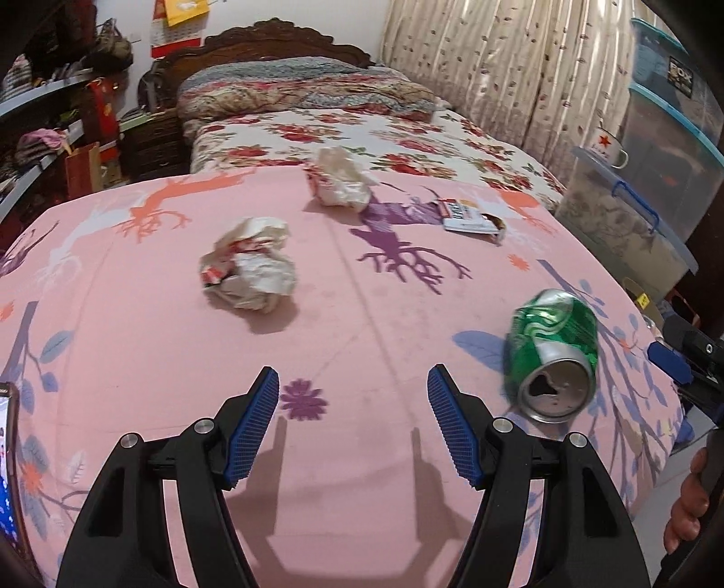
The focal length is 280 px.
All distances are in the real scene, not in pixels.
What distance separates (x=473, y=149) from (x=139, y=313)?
51.80 inches

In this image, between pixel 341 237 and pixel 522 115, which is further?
pixel 522 115

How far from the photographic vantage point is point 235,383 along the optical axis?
0.491 feet

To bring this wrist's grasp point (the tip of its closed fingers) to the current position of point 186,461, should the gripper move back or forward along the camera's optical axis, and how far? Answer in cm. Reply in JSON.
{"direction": "back", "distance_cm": 7.4}

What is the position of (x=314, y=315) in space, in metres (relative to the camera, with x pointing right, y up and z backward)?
(-0.028, -0.008, -0.194)

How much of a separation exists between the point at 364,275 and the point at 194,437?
0.186 meters

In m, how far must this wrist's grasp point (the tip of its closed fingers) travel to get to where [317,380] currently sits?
0.040

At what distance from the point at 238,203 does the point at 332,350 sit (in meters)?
0.220

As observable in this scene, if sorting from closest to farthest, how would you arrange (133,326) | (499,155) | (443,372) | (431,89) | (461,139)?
(443,372) < (133,326) < (499,155) < (461,139) < (431,89)

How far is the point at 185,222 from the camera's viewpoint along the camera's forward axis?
251 mm

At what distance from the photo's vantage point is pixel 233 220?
0.262 meters

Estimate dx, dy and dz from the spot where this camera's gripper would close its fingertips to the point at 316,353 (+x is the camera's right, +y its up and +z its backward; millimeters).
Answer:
(-24, 3, -44)

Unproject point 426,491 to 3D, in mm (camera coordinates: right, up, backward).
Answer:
(39, -104, -125)

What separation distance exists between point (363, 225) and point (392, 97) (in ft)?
4.587

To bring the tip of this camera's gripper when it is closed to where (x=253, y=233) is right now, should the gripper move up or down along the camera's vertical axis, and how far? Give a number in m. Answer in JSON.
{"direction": "up", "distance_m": 0.079}

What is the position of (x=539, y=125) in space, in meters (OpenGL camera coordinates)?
(0.959, 0.931, -0.985)

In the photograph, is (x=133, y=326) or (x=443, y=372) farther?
(x=133, y=326)

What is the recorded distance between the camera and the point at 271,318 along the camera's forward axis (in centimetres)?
18.6

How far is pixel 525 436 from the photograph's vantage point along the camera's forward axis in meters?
0.067

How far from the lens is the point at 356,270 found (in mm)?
235

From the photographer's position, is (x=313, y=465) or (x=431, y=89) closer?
(x=313, y=465)

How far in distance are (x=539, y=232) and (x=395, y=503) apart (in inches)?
19.01

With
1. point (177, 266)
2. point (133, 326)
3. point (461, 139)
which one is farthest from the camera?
point (461, 139)

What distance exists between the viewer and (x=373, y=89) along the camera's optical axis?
3.963ft

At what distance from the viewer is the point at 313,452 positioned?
0.433 ft

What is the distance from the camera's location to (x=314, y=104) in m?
1.077

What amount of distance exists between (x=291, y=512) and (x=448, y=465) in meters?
0.091
